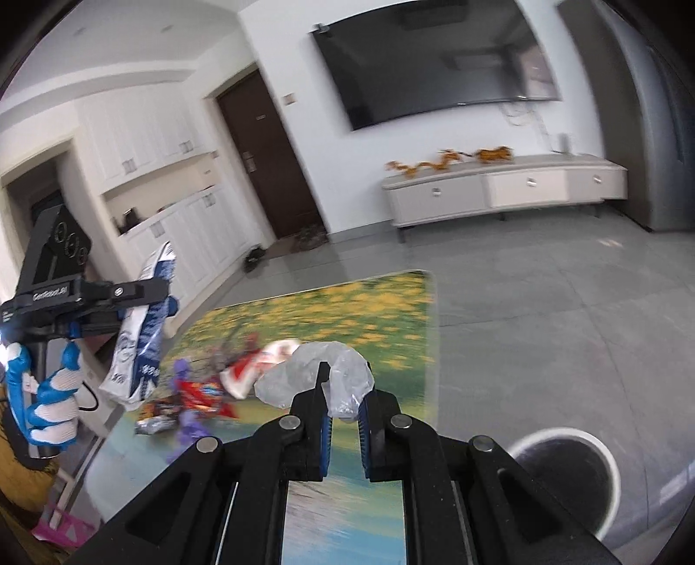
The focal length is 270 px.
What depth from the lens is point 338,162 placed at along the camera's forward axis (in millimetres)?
1813

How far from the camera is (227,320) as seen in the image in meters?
0.590

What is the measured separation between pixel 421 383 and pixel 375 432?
210 millimetres

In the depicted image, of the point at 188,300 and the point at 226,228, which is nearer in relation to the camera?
the point at 188,300

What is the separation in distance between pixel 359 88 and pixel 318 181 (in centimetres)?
81.6

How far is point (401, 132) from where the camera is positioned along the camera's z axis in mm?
1544

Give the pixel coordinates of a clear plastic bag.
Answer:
(347, 382)

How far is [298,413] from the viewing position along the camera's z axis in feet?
0.290

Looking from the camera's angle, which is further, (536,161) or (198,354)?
(536,161)

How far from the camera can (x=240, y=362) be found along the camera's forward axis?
0.378 meters

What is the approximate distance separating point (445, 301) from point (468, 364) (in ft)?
1.235

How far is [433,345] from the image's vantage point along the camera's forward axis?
0.310 m

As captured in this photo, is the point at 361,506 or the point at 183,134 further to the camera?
the point at 183,134

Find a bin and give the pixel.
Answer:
[569,474]

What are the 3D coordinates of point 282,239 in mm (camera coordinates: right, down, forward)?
(-717, -749, 3035)

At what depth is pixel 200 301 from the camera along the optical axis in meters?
2.230

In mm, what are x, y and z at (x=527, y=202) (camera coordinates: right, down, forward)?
(1169, -637, 1308)

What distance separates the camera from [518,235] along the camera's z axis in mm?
1325

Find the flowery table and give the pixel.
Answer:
[391,304]

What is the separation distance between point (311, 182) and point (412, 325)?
194.8cm
